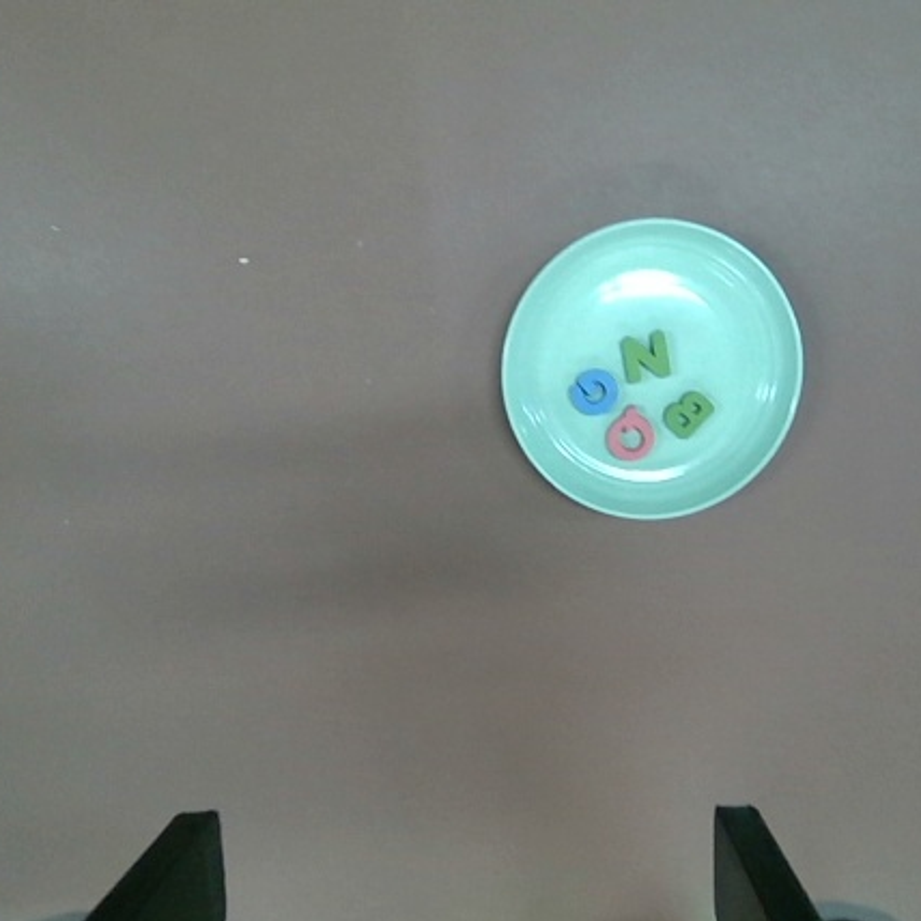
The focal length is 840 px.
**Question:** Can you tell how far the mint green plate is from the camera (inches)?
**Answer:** Approx. 22.6 inches.

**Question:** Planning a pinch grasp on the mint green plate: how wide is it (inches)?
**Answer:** Approx. 7.8 inches.

